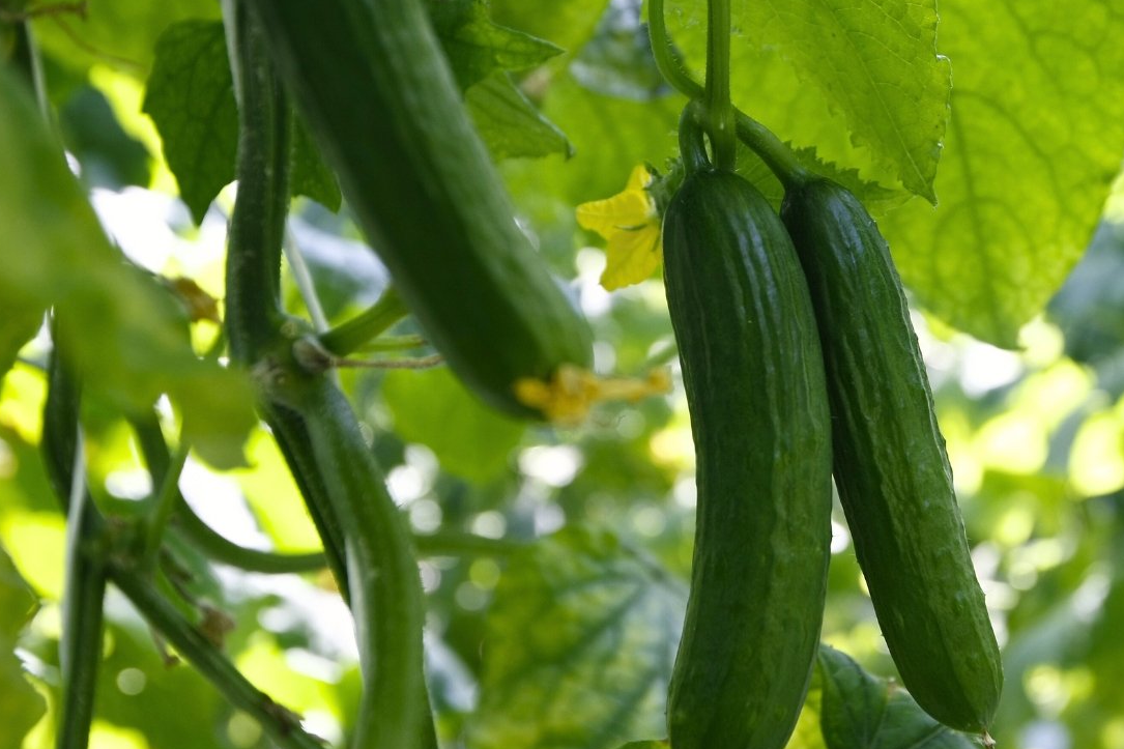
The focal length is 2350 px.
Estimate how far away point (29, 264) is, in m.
0.402
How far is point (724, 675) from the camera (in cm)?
52.3
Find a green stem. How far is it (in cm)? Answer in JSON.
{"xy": [335, 480], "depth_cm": 54.8}
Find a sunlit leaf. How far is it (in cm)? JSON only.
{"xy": [573, 654], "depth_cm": 79.7}
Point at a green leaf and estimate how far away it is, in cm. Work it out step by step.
Location: (213, 98)
Endpoints: (150, 118), (555, 52)
Size in the image = √((555 − 150)² + (118 − 52)²) = 410 px
Actual size ≈ 11.8 cm
Distance from the camera = focal length × actual size ÷ size in the image = 2350 × 11.8 ÷ 410 = 67.6 cm
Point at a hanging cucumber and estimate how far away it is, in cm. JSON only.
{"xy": [747, 479], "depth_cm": 52.7}
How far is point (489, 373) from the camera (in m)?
0.450
